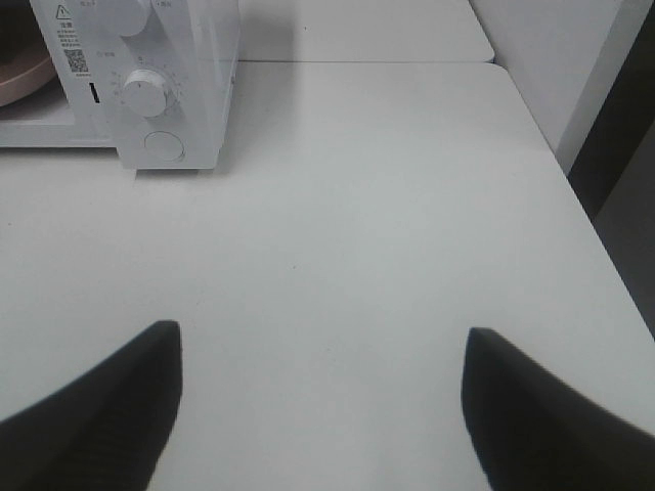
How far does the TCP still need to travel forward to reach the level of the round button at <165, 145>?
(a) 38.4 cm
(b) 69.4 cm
(a)
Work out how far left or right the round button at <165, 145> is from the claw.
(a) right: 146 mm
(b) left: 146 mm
(b)
